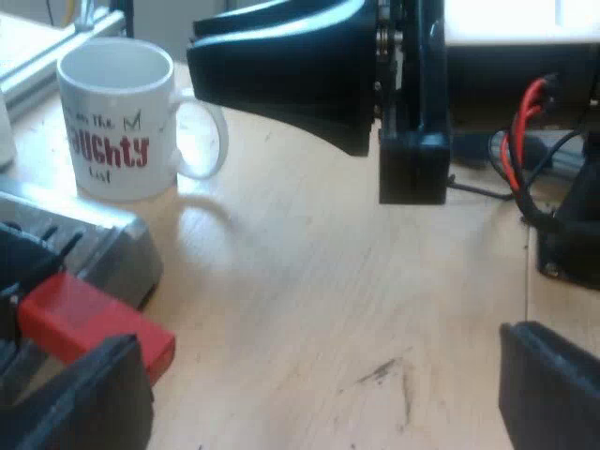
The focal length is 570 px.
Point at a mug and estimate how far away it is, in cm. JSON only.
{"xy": [117, 116], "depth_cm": 39.7}
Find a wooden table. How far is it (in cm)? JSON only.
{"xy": [309, 292], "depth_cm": 40.4}
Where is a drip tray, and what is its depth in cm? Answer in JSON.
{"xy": [113, 247], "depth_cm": 33.3}
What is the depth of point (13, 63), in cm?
53.3
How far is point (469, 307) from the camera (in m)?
0.413
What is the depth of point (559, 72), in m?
0.190
